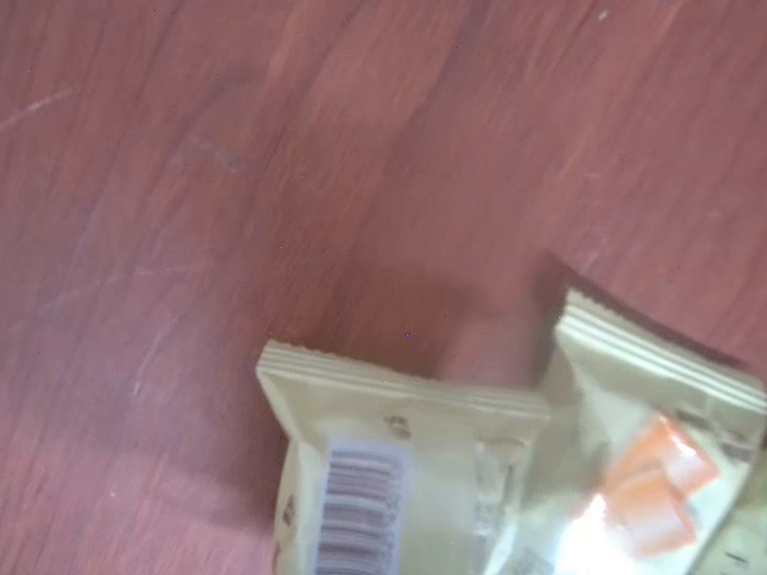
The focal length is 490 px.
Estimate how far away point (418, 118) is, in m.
0.099
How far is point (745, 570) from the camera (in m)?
0.120
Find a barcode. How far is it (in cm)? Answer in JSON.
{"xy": [366, 469], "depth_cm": 7.2}
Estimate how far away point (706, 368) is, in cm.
10.8
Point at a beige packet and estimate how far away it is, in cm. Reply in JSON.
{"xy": [405, 451], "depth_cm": 7.3}
